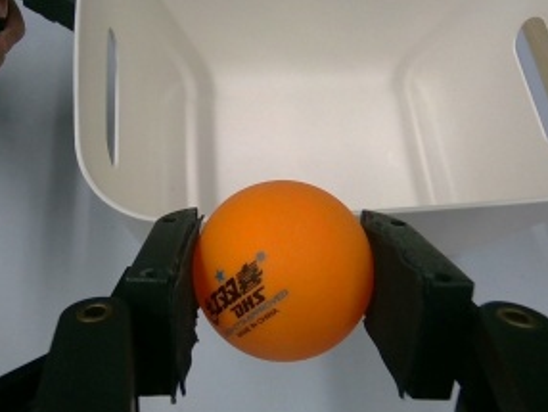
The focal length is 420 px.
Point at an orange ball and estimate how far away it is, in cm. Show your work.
Position in the image: (284, 253)
Edges: (219, 207), (347, 334)
Span in the image = sqrt((347 - 219)^2 + (334 - 207)^2) = 180 px
Real span: about 3.7 cm
Depth = focal length * real span / span in the image = 420 * 3.7 / 180 = 8.6 cm
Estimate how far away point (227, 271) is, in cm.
8.2
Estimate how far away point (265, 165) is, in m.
0.33
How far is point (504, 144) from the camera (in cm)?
27.5
